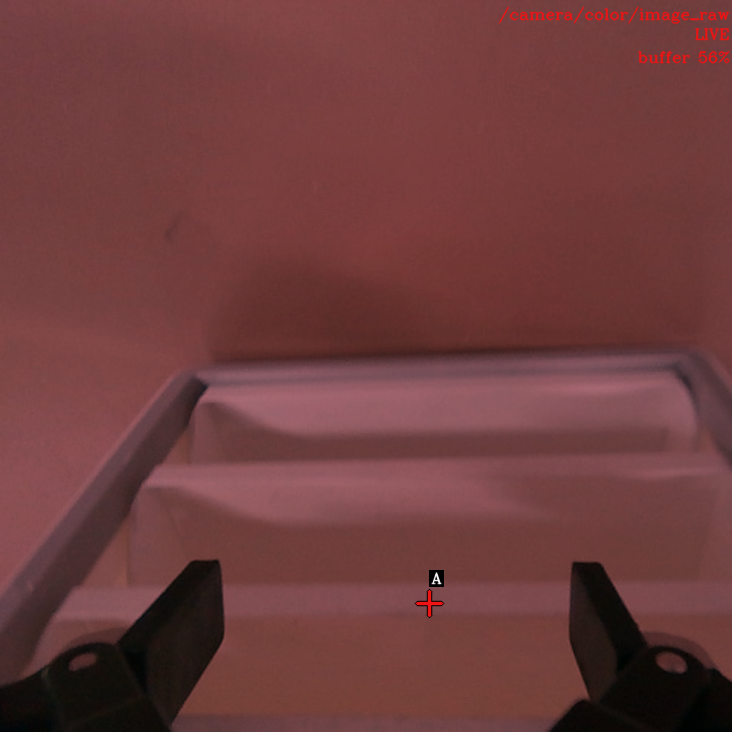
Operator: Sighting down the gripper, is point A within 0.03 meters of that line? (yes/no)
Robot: Yes.
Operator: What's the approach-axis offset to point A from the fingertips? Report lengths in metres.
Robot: 0.018
